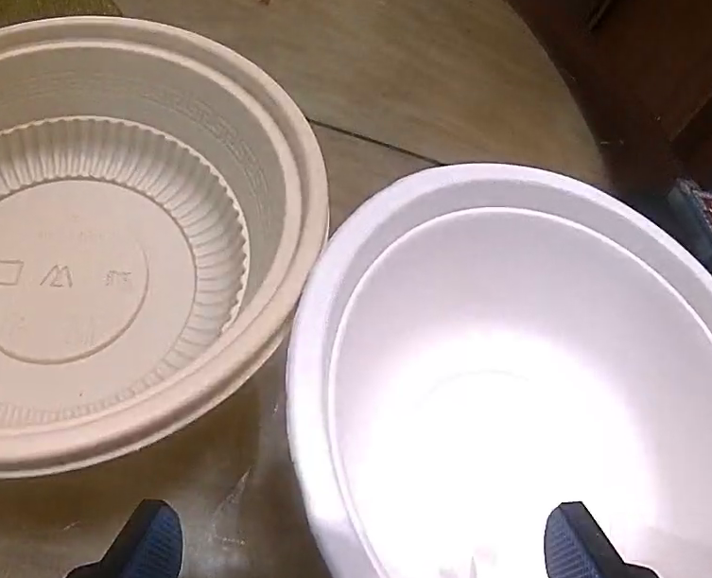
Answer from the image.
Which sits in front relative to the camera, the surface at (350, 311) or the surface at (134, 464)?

surface at (350, 311)

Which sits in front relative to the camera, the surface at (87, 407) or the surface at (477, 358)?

surface at (87, 407)

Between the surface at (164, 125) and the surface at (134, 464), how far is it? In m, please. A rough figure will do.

0.11

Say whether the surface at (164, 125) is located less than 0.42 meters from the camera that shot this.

Yes

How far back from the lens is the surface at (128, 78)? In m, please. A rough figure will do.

0.17

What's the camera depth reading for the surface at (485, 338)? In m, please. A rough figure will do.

0.16

